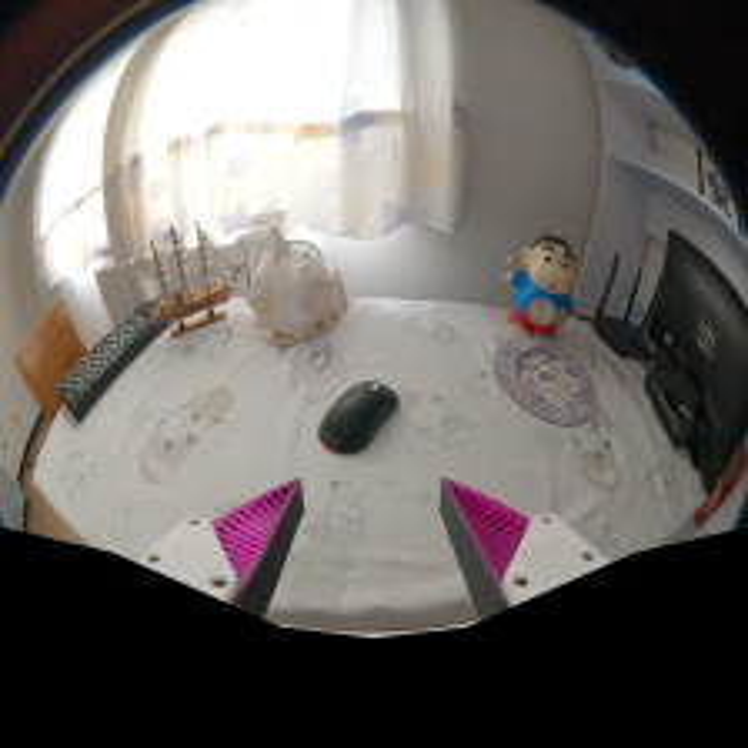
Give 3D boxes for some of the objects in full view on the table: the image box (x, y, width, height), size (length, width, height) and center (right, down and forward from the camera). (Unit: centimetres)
black computer mouse: [317, 381, 84, 73]; [10.9, 5.9, 2.9]; [-1.9, 5.7, 37.6] cm

